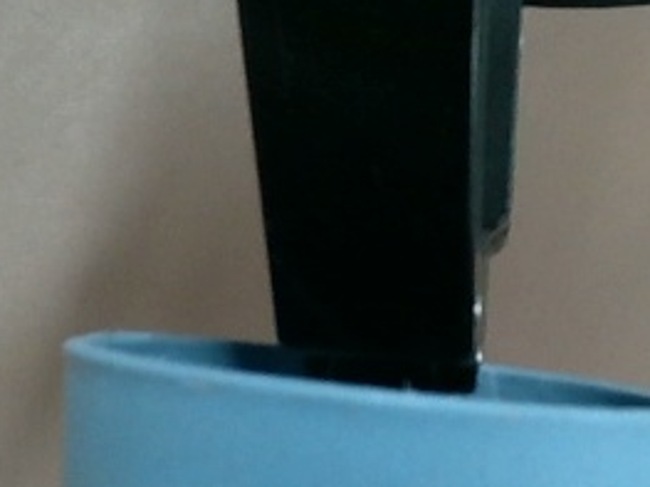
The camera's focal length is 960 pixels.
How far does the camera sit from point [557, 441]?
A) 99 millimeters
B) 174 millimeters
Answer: A
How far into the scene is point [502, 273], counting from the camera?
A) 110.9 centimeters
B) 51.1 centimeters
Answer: B
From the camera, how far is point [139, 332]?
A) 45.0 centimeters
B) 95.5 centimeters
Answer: A
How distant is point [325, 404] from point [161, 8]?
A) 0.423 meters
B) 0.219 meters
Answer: A
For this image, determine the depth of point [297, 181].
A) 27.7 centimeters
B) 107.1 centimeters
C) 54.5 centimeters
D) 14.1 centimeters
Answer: D
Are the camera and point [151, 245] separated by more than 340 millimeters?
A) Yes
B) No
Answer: A
